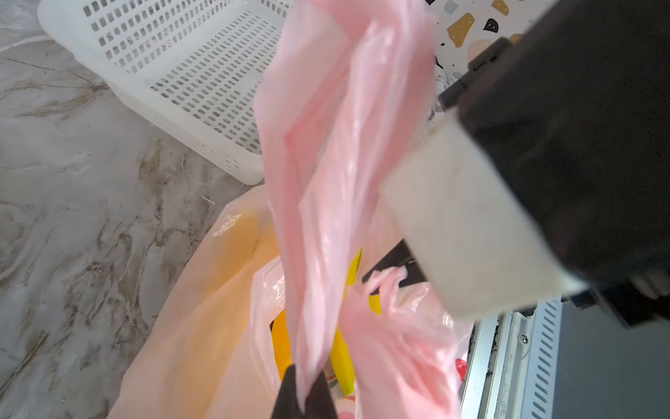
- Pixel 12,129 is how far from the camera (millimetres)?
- 281 millimetres
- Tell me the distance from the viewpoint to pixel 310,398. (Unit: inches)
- 3.0 inches
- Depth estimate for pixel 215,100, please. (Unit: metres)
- 0.383 metres
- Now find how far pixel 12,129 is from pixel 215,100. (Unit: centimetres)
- 21.5 centimetres
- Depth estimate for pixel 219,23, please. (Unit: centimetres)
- 43.4 centimetres
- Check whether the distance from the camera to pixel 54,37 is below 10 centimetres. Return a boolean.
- false
